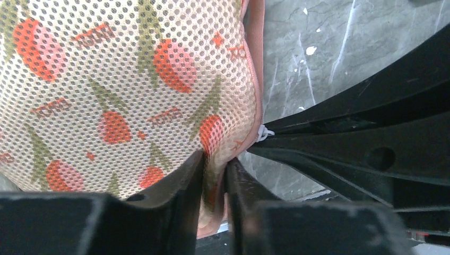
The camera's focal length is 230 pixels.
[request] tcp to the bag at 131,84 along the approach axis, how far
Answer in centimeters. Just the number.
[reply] 1.6
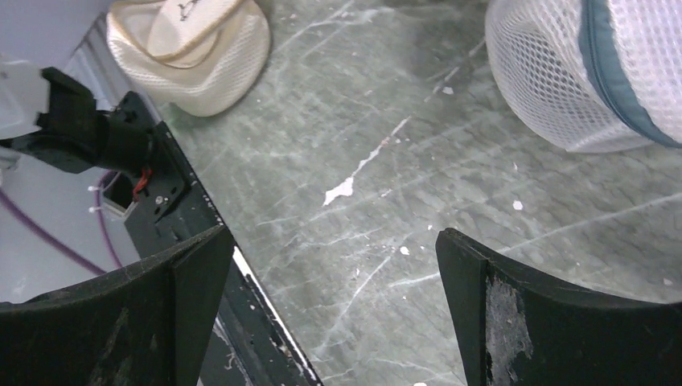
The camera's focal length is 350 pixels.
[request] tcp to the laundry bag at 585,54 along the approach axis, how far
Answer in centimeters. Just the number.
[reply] 6.6
